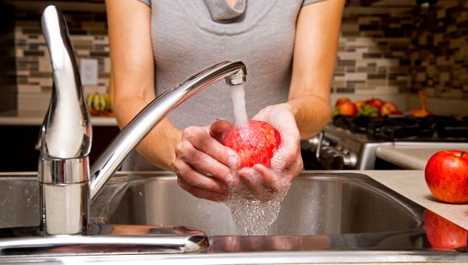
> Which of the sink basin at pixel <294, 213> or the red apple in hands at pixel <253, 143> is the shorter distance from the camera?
The red apple in hands.
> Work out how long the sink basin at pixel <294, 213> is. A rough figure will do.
17 inches.
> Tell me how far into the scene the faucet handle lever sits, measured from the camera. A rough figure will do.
31 inches.
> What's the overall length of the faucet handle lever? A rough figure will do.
5 inches.
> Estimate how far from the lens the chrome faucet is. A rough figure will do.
32 inches.
